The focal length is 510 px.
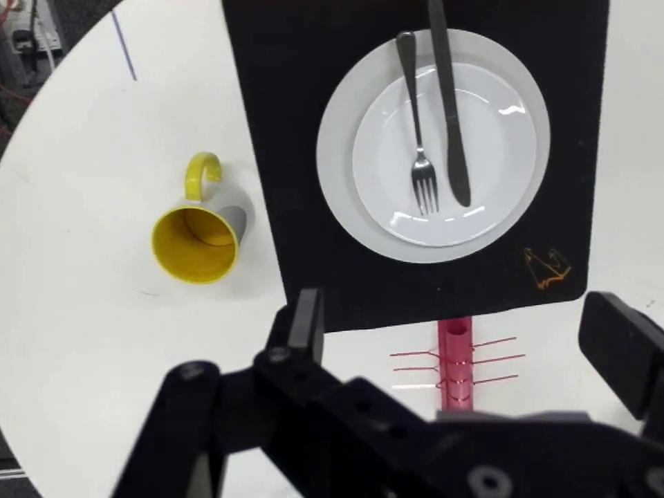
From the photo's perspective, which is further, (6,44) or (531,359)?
(6,44)

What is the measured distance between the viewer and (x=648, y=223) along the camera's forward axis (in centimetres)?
55.0

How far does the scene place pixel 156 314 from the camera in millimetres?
622

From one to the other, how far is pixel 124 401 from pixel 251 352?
18.6cm

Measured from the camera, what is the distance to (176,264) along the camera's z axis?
503 mm

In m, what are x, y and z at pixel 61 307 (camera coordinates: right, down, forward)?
(-0.318, 0.069, 0.622)

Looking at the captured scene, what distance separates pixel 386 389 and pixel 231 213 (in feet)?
1.046

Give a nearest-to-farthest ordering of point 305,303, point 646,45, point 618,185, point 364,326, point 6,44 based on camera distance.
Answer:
1. point 305,303
2. point 646,45
3. point 618,185
4. point 364,326
5. point 6,44

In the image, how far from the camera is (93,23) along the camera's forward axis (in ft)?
4.283

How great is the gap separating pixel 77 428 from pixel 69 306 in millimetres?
188

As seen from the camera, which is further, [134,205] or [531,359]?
[531,359]

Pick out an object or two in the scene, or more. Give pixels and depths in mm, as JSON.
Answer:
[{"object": "white plate", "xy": [378, 166], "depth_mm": 520}, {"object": "fork", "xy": [422, 169], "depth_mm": 521}, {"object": "knife", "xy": [453, 149], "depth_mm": 504}, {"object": "black mat", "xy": [299, 242], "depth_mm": 577}]

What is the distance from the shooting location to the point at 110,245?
23.16 inches

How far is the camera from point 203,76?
511 mm

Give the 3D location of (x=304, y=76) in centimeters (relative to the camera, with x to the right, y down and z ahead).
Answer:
(-2.6, -17.1, 50.5)

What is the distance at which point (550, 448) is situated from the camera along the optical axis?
0.090 m

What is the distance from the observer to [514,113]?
0.491 metres

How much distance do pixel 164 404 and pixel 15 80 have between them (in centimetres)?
156.6
